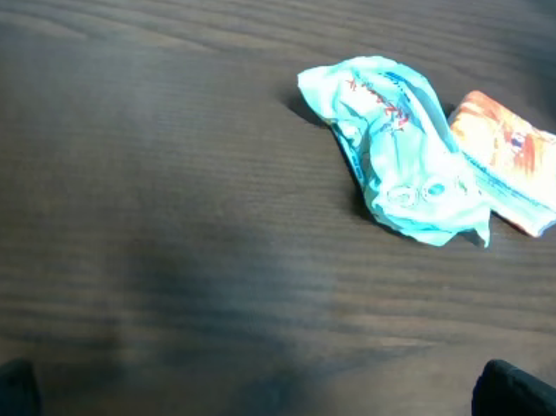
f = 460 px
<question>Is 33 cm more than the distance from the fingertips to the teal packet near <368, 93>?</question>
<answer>yes</answer>
